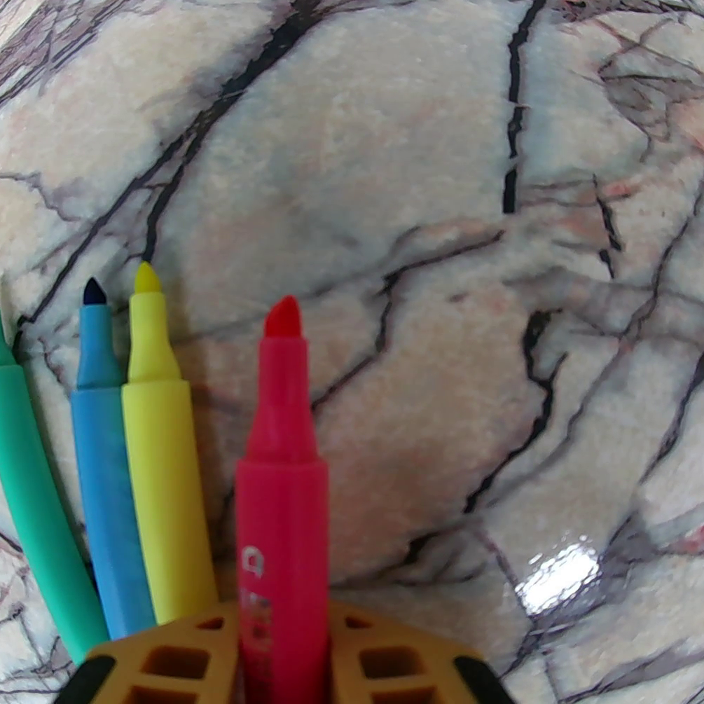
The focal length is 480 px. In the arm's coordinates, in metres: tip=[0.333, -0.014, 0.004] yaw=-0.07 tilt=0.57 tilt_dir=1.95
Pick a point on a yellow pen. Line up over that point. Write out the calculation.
Yellow pen: pixel (163, 464)
Going straight down, the gripper lands at: (297, 583)
Offset right in the image ≈ -0.027 m
Offset up in the image ≈ 0.026 m
Image right, in the arm's axes = (cos(yaw), sin(yaw)) = (cos(-0.07), sin(-0.07)) = (0.998, -0.070)
Image up, in the arm's axes = (-sin(yaw), cos(yaw)) = (0.070, 0.998)
Move = offset right · image right + offset up · image up = -0.027 · (0.998, -0.070) + 0.026 · (0.070, 0.998) = (-0.025, 0.028) m
New position = tip + move = (0.333, -0.014) + (-0.025, 0.028) = (0.308, 0.014) m
Distance to move = √((-0.025)² + 0.028²) = 0.038 m
Lined up before the move (within 0.02 m)? 0.038 ≥ 0.02, so no
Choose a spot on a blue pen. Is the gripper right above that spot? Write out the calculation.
Blue pen: pixel (104, 477)
Going straight down, the gripper lands at: (297, 583)
Offset right in the image ≈ -0.042 m
Offset up in the image ≈ 0.021 m
Image right, in the arm's axes = (cos(yaw), sin(yaw)) = (cos(-0.07), sin(-0.07)) = (0.998, -0.070)
Image up, in the arm's axes = (-sin(yaw), cos(yaw)) = (0.070, 0.998)
Move = offset right · image right + offset up · image up = -0.042 · (0.998, -0.070) + 0.021 · (0.070, 0.998) = (-0.040, 0.024) m
New position = tip + move = (0.333, -0.014) + (-0.040, 0.024) = (0.293, 0.010) m
Distance to move = √((-0.040)² + 0.024²) = 0.047 m
Lined up (within 0.02 m)? 0.047 ≥ 0.02, so no
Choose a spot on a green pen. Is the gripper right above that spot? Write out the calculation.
Green pen: pixel (22, 477)
Going straight down, the gripper lands at: (297, 583)
Offset right in the image ≈ -0.071 m
Offset up in the image ≈ 0.017 m
Image right, in the arm's axes = (cos(yaw), sin(yaw)) = (cos(-0.07), sin(-0.07)) = (0.998, -0.070)
Image up, in the arm's axes = (-sin(yaw), cos(yaw)) = (0.070, 0.998)
Move = offset right · image right + offset up · image up = -0.071 · (0.998, -0.070) + 0.017 · (0.070, 0.998) = (-0.070, 0.022) m
New position = tip + move = (0.333, -0.014) + (-0.070, 0.022) = (0.263, 0.008) m
Distance to move = √((-0.070)² + 0.022²) = 0.073 m
Lined up (within 0.02 m)? 0.073 ≥ 0.02, so no
